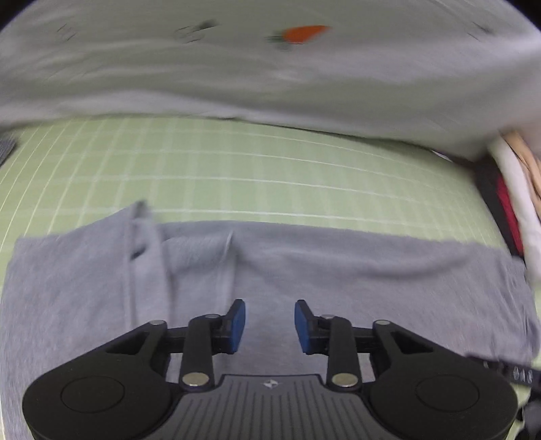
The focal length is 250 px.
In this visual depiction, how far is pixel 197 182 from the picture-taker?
0.825ft

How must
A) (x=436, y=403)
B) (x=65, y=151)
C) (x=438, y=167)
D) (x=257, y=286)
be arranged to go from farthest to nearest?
(x=438, y=167), (x=65, y=151), (x=257, y=286), (x=436, y=403)

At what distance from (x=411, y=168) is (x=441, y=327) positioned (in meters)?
0.28

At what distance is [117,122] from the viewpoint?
0.932 feet

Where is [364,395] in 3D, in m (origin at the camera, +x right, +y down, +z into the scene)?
(0.025, 0.039, 0.053)

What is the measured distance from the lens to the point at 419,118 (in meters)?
0.33

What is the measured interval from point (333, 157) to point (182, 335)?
31.3 cm

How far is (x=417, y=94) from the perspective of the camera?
28.0 centimetres

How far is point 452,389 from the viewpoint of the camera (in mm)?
45

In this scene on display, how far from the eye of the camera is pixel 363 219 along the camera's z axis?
0.28 meters

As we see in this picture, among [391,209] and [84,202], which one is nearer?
[84,202]

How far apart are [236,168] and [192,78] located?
162 mm

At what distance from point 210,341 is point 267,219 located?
0.576ft

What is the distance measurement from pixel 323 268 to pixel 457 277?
197 mm

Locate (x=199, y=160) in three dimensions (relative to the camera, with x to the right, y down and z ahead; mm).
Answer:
(-79, -96, 269)

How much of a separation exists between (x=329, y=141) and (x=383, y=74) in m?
0.14

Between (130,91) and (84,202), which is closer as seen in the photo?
(84,202)

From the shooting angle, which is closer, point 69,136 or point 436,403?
point 436,403

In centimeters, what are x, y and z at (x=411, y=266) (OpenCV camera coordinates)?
(15.5, 2.4, 24.2)

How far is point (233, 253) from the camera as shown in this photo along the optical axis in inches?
8.36

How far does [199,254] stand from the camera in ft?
0.67

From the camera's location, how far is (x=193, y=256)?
20.1 centimetres

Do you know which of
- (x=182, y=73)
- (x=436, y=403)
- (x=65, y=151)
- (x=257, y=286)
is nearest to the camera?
(x=436, y=403)
